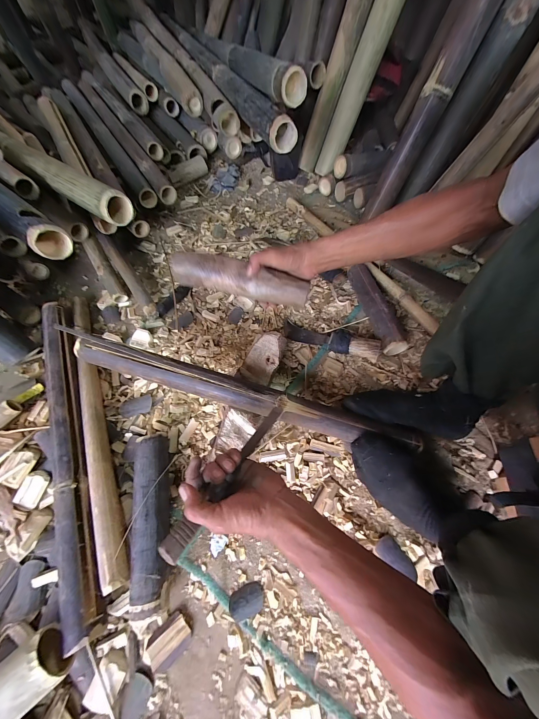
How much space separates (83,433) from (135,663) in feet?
1.21

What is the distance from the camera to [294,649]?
14.35 inches

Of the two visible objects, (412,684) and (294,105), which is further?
(294,105)

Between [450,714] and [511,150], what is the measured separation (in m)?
0.94

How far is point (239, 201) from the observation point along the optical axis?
84.2 cm

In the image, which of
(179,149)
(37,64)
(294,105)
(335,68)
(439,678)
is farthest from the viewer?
(37,64)

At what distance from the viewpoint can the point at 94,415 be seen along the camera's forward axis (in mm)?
484

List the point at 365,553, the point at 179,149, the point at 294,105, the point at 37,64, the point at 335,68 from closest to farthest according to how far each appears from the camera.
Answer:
the point at 365,553
the point at 294,105
the point at 335,68
the point at 179,149
the point at 37,64

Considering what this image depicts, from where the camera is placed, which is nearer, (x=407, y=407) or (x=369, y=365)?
(x=407, y=407)

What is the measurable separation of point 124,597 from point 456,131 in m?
1.17

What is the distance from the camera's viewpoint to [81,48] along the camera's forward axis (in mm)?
1375

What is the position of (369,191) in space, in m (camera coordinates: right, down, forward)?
(0.317, -0.528, 0.765)

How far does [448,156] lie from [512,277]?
63.1 centimetres

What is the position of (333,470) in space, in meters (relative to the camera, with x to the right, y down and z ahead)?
(0.124, 0.215, 0.473)

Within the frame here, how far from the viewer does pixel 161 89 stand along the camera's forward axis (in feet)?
3.06

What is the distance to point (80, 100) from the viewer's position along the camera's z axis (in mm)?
866

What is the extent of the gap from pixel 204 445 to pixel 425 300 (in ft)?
2.17

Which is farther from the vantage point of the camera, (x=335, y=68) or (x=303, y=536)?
(x=335, y=68)

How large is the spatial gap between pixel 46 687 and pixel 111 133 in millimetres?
1253

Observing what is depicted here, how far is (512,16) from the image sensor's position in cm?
46.6

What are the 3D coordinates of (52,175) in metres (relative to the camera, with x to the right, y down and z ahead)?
(-0.512, -0.434, 0.572)

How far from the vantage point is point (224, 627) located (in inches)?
15.06

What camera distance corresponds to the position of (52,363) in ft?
1.68
